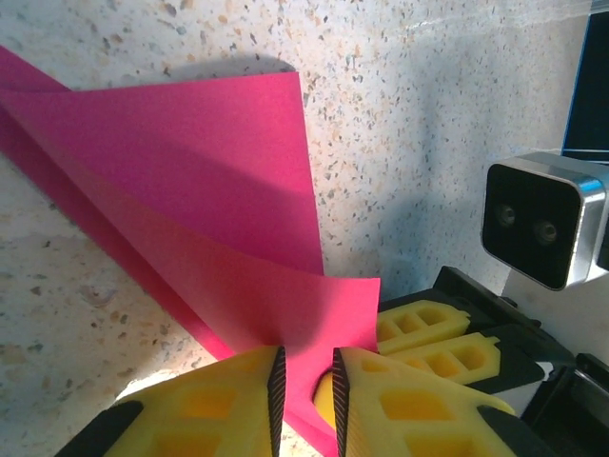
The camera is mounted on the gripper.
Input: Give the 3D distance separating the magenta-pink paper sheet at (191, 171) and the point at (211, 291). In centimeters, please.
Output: About 3.0 cm apart.
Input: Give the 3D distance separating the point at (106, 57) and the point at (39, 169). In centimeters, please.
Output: About 2.6 cm apart.
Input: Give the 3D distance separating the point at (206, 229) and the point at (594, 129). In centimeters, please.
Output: About 71.9 cm apart.
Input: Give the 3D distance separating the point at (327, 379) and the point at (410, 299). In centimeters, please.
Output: About 5.4 cm apart.
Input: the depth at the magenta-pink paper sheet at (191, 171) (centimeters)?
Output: Roughly 9.0 cm from the viewpoint.
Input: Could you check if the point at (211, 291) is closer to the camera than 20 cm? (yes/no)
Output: Yes.
